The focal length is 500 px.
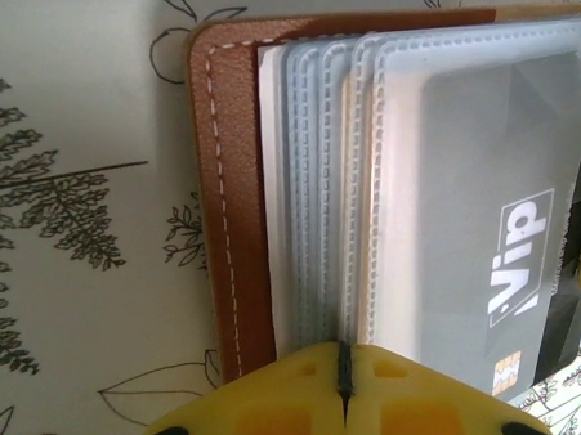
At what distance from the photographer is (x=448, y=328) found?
101mm

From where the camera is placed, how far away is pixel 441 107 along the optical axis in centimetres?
7.9

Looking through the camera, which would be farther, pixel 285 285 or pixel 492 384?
pixel 492 384

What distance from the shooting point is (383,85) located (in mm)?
73

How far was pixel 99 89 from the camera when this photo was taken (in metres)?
0.068

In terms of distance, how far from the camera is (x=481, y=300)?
0.103m

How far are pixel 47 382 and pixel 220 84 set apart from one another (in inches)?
2.04

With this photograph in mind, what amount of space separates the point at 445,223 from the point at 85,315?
0.201ft

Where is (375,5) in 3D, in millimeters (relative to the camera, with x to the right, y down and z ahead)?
(15, -36, 83)

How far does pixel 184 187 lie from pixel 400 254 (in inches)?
1.50

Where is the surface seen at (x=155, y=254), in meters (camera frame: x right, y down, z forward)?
(-0.021, 0.006, 0.081)

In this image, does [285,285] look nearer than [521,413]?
No

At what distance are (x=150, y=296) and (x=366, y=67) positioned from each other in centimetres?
4.9

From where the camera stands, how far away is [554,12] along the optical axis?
0.104 m

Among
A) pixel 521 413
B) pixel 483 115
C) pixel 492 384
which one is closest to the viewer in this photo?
pixel 521 413

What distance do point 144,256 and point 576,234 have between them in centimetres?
9.5

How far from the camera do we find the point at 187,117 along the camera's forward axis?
75 mm

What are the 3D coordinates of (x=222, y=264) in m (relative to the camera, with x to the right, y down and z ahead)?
(-0.011, 0.007, 0.081)

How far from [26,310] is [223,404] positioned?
0.031 meters

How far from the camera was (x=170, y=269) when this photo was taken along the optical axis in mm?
83

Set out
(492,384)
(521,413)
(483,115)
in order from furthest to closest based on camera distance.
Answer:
(492,384) → (483,115) → (521,413)

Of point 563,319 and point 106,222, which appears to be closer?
point 106,222

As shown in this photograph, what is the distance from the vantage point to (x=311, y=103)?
73mm
